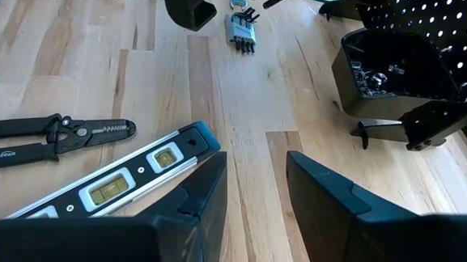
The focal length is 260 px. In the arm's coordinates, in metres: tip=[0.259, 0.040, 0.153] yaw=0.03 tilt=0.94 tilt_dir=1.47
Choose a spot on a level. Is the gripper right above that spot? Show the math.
Level: at (125, 176)
Where the gripper would land: (212, 229)
Error right in the image ~ -0.086 m
Error up in the image ~ 0.041 m
Image right, in the arm's axes = (cos(yaw), sin(yaw)) = (cos(0.03), sin(0.03)) = (1.000, 0.030)
Image up, in the arm's axes = (-sin(yaw), cos(yaw)) = (-0.030, 1.000)
Move = error right * image right + error up * image up = -0.086 * (1.000, 0.030) + 0.041 * (-0.030, 1.000) = (-0.087, 0.038) m
Goal = tip + move = (0.259, 0.040) + (-0.087, 0.038) = (0.172, 0.078) m
Distance to move = sqrt((-0.087)**2 + 0.038**2) = 0.095 m
Lined up (within 0.02 m)? 0.095 >= 0.02, so no
